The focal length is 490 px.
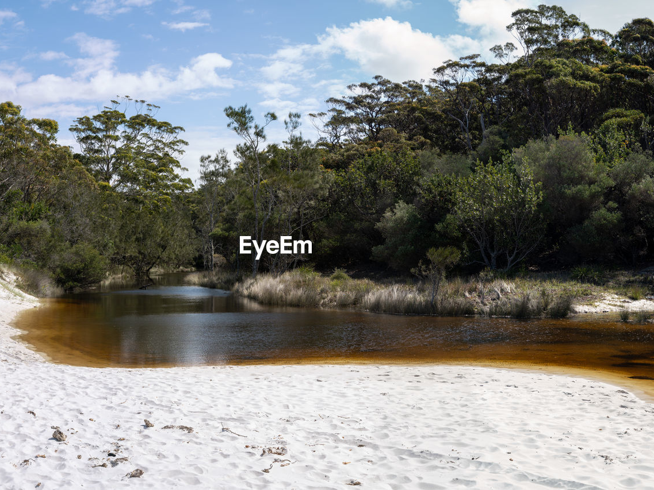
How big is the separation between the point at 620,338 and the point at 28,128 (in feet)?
125

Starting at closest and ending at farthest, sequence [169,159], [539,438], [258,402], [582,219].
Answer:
[539,438]
[258,402]
[582,219]
[169,159]

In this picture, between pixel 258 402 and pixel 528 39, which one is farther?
pixel 528 39

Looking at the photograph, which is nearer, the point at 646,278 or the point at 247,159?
the point at 646,278

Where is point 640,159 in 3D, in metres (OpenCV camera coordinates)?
(18.36, -5.02, 28.48)

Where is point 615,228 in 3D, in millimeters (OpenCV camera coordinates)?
(16099, -930, 27131)

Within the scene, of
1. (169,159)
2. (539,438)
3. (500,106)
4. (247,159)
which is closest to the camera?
(539,438)

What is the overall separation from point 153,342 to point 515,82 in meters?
35.5

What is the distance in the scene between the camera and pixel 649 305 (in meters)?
20.8

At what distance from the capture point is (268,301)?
29.6m

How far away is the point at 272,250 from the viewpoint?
3858cm

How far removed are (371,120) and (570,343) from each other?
157 ft

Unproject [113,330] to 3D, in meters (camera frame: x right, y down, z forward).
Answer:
(-8.00, 3.19, 18.48)

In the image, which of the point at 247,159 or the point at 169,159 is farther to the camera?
the point at 169,159

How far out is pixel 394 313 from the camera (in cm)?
2307

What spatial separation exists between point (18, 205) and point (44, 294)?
23.6ft

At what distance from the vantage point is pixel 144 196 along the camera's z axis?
190ft

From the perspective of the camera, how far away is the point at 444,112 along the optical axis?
47030 mm

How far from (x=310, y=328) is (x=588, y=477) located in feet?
47.0

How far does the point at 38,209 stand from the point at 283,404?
111 ft

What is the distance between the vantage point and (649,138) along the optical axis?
3387 cm

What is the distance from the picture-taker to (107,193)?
166 ft

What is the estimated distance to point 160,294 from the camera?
116ft
